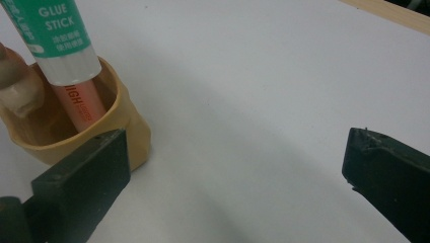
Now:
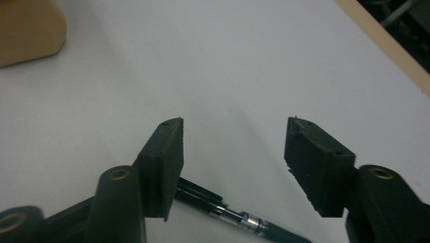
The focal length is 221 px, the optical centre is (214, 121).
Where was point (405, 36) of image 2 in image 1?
out of view
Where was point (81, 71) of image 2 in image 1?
[173, 170]
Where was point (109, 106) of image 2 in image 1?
[209, 201]
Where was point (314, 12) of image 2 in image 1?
[364, 34]
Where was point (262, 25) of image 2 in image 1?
[319, 66]
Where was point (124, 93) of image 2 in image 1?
[219, 182]
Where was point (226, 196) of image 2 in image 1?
out of view
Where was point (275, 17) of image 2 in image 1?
[328, 54]
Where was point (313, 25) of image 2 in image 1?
[370, 48]
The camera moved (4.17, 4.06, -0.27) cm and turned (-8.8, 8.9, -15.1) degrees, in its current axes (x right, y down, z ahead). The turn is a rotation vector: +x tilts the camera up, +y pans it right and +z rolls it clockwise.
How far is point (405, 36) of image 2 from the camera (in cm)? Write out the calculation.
Same point in image 1: out of view, so can't triangulate
Estimated depth: about 148.2 cm
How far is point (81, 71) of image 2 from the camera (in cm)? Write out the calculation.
Same point in image 1: (173, 170)
Lens distortion: small
Without the rotation = (173, 170) rotated by (8.8, -8.9, 15.1) degrees = (130, 120)
Shift in x = 130 - 81 = 49 px
Pixels from centre = 130 - 214 = -84 px
Depth = (focal length * move right - pixels from centre * move ahead) / shift = (221 * 4.17 - (-84) * (-0.27)) / 49 = (921.57 - 22.68) / 49 = 898.89 / 49 = 18.3 cm
